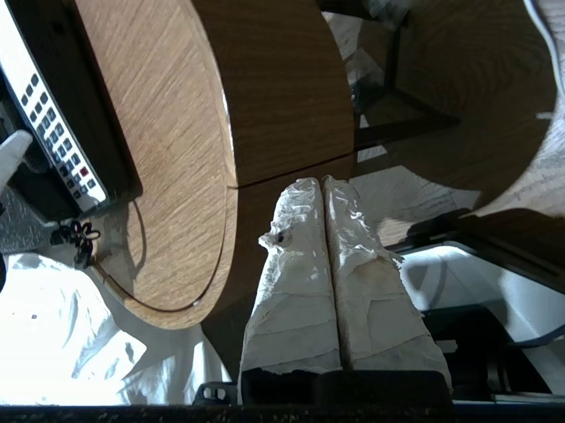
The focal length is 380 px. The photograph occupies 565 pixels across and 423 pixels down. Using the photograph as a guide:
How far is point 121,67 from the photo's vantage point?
0.333 m

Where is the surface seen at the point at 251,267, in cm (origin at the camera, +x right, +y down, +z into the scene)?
(-2.7, 4.6, 31.3)

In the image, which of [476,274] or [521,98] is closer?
[476,274]

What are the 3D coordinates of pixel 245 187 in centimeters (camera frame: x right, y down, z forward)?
(-2.7, -1.7, 27.0)

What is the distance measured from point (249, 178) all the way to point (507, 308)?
0.445m

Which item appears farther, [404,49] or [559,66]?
[404,49]

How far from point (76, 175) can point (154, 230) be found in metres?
0.094

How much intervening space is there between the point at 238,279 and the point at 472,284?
387 millimetres

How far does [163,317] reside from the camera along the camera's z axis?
404 millimetres

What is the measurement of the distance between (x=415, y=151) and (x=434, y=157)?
0.046 m

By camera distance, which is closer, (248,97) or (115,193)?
(248,97)

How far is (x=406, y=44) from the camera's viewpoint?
2.559 ft

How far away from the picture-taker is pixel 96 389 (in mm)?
742

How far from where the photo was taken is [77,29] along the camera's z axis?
353 mm

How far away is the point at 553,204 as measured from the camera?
68.0 cm

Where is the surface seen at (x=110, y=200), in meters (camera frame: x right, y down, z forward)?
(-0.166, -0.010, 0.364)

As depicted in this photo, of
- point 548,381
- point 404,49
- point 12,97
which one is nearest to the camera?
point 12,97

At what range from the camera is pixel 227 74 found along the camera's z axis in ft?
0.818

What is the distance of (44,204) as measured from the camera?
390mm

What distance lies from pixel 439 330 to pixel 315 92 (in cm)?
46.0

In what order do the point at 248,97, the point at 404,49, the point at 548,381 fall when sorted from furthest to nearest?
1. the point at 404,49
2. the point at 548,381
3. the point at 248,97

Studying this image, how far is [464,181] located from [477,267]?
0.301 metres

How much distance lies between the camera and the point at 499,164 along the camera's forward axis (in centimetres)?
72.3
